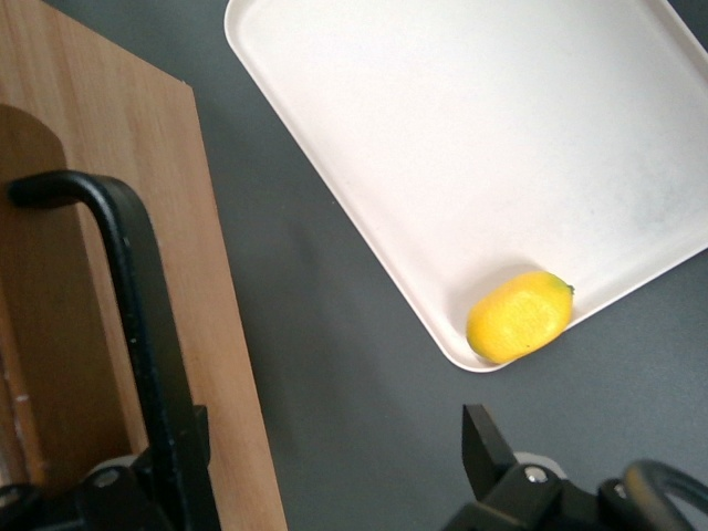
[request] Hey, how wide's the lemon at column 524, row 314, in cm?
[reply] 5.1
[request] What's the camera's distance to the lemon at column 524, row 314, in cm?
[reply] 30.2
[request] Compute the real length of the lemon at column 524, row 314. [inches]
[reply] 3.2
